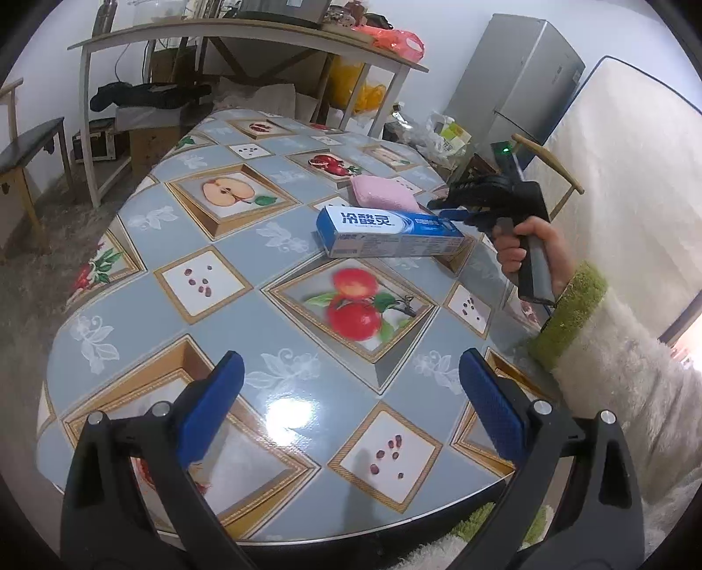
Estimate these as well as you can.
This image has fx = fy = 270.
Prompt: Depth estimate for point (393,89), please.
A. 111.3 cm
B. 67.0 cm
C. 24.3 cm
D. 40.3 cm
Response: B

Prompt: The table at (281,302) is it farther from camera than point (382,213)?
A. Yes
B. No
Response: B

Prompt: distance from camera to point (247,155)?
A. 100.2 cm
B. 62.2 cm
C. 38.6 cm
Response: C

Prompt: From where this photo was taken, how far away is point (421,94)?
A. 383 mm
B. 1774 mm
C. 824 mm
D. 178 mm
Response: B

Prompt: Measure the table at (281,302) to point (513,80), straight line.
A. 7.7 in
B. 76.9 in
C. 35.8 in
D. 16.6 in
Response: B

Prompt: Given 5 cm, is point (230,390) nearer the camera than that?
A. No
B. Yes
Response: A

